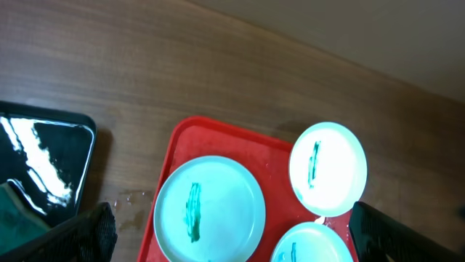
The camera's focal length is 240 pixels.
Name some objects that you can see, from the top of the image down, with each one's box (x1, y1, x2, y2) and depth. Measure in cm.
black tray: [0, 101, 97, 227], 33.5 cm
red tray: [137, 116, 357, 262], 45.5 cm
white plate: [289, 122, 367, 217], 48.2 cm
white plate: [153, 156, 265, 261], 39.6 cm
white plate: [271, 222, 353, 262], 44.0 cm

